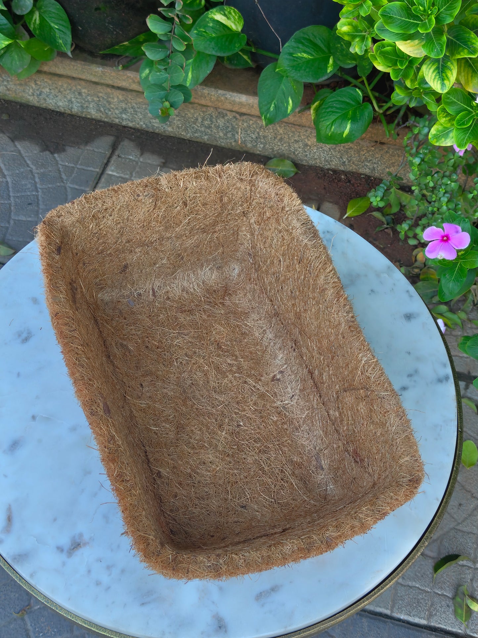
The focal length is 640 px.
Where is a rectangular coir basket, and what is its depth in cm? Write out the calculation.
Pixel: (222, 370)
Edge pixels: (123, 185), (321, 552)
Span in pixels = √((321 − 123)² + (552 − 185)²) = 417 px
Actual span ≈ 41.7 cm
Depth = focal length × actual span / span in pixels = 640 × 41.7 / 417 = 64.0 cm
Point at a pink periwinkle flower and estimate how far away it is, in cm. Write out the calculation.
Pixel: (445, 241)
Edge pixels: (427, 245), (469, 235)
Span in pixels = √((469 − 427)² + (245 − 235)²) = 43 px
Actual span ≈ 4.2 cm
Depth = focal length × actual span / span in pixels = 640 × 4.2 / 43 = 62.5 cm
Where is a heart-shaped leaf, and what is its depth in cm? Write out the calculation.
Pixel: (277, 95)
Edge pixels: (277, 62), (277, 121)
Span in pixels = 121 − 62 = 59 px
Actual span ≈ 7.5 cm
Depth = focal length × actual span / span in pixels = 640 × 7.5 / 59 = 81.4 cm
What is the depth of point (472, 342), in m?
0.62
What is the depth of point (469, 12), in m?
0.66
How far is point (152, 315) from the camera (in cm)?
71.0
